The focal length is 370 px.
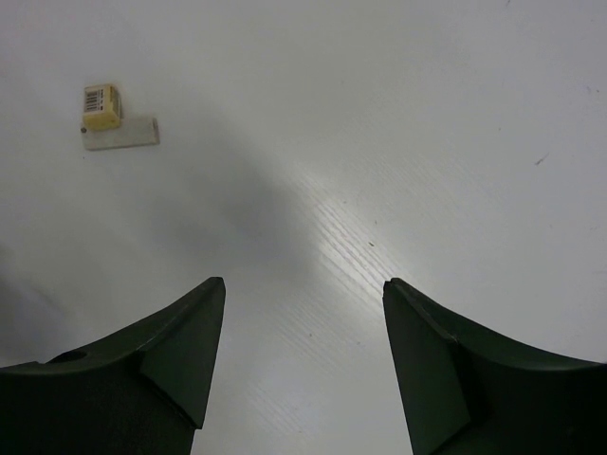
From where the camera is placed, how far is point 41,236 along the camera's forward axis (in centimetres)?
28.9

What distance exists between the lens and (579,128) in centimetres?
31.6

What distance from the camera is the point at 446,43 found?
303 millimetres

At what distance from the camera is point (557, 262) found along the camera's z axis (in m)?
0.323

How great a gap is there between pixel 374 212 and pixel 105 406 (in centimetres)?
26.4

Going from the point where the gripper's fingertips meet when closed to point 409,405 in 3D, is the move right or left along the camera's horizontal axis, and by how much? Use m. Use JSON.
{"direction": "right", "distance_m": 0.034}

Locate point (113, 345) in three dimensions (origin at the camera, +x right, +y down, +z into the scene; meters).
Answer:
(-0.043, 0.025, 0.082)

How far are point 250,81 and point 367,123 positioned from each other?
99mm

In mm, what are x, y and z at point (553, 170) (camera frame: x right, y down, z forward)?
(208, -53, 317)

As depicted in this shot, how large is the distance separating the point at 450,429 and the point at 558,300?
1.007 feet

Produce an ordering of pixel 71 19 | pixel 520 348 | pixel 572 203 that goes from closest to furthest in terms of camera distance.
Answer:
pixel 520 348, pixel 71 19, pixel 572 203

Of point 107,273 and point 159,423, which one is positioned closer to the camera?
point 159,423

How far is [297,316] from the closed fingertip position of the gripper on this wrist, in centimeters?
16.7

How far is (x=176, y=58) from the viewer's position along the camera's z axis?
28.8 cm

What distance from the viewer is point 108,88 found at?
0.895 feet

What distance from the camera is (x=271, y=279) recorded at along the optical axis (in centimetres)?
30.4

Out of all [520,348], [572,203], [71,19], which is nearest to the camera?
[520,348]

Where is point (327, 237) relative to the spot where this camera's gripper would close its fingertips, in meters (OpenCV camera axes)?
(0.017, -0.017, 0.157)

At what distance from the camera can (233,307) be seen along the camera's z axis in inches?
11.97

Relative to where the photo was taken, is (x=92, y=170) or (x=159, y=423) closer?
(x=159, y=423)

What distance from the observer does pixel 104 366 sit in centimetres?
6.4

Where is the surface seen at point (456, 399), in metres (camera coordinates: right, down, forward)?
(0.031, 0.036, 0.079)

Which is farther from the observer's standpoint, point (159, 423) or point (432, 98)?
point (432, 98)

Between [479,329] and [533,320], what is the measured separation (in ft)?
0.934

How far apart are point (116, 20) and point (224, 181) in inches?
5.79

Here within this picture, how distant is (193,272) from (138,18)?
0.660 feet

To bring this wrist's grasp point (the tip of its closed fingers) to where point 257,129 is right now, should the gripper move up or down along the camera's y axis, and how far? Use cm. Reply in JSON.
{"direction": "up", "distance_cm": 10.3}
